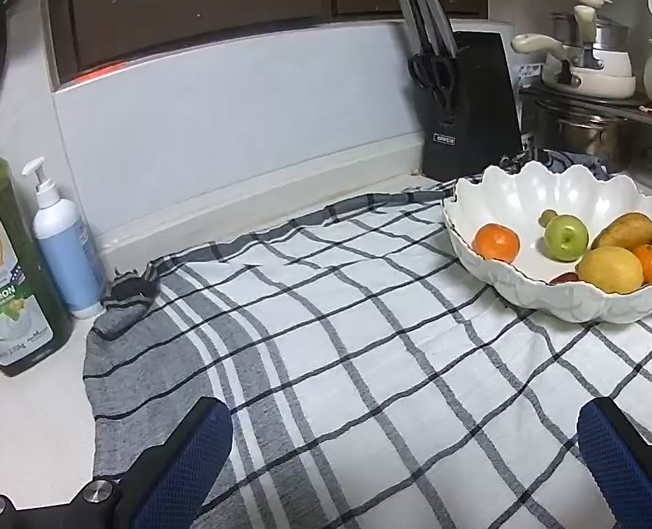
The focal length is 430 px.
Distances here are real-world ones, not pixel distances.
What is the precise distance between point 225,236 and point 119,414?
0.300 metres

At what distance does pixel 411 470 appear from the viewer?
0.822ft

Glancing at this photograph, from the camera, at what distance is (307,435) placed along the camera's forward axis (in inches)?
11.39

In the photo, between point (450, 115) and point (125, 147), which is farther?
point (450, 115)

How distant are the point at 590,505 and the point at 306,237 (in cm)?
42.5

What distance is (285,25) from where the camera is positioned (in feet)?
1.755

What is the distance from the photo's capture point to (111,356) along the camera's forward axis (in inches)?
14.95

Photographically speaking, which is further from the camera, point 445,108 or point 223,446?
point 445,108

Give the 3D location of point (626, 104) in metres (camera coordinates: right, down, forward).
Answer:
(0.482, -0.276, 0.555)

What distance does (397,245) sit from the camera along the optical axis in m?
0.494

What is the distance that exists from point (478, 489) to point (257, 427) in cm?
16.1

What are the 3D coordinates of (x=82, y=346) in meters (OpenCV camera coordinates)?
(-0.270, 0.084, 0.416)

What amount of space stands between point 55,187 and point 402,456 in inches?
16.97

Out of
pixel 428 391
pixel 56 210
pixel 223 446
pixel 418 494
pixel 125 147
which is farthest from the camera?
pixel 125 147

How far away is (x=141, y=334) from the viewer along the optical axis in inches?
16.11

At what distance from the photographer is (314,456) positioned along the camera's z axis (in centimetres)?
27.3

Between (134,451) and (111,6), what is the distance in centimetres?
49.6

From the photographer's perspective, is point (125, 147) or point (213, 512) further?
point (125, 147)

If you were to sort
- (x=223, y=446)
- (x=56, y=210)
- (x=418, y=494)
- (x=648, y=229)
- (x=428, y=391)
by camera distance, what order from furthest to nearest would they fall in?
(x=56, y=210), (x=648, y=229), (x=428, y=391), (x=418, y=494), (x=223, y=446)

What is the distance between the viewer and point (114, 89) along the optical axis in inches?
17.35

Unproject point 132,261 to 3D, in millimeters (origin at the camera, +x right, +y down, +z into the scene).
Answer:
(-250, -5, 520)

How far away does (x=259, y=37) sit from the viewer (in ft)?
1.651

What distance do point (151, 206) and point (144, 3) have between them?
0.265 metres
